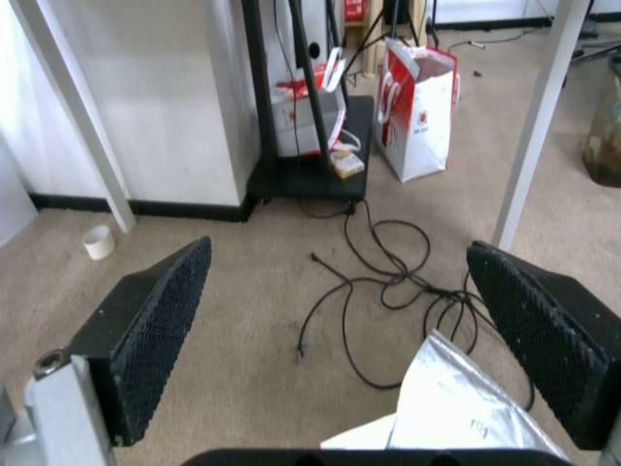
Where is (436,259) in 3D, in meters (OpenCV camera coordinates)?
(0.364, 0.058, 0.924)

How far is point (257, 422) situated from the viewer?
0.657 meters

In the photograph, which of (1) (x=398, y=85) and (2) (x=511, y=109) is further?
(2) (x=511, y=109)

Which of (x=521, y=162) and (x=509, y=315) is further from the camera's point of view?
(x=521, y=162)

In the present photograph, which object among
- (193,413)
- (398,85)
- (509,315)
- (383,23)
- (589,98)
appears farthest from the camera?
(383,23)

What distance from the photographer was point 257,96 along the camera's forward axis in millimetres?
1003

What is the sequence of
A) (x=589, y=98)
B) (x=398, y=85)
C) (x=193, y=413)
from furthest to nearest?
(x=589, y=98)
(x=398, y=85)
(x=193, y=413)

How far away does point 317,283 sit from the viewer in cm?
89.1

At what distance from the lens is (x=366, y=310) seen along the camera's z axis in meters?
0.823

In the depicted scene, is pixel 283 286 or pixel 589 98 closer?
pixel 283 286

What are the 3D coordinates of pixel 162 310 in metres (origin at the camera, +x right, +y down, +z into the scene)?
(-0.041, 0.016, 0.085)

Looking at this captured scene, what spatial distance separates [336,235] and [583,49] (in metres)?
2.044

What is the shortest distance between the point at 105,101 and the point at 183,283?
112.4cm

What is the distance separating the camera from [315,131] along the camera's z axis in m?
1.068

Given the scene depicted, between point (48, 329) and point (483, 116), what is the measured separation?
5.867ft

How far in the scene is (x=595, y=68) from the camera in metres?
1.737

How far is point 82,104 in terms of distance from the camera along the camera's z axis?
0.930 metres

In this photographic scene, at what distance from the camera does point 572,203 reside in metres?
1.034

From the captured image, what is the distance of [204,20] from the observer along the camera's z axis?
0.807 m

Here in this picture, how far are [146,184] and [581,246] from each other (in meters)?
1.402

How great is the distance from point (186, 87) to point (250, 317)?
1.733ft

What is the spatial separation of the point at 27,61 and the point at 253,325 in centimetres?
93.9

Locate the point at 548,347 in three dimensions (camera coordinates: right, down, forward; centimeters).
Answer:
(6.2, 2.3, 8.3)
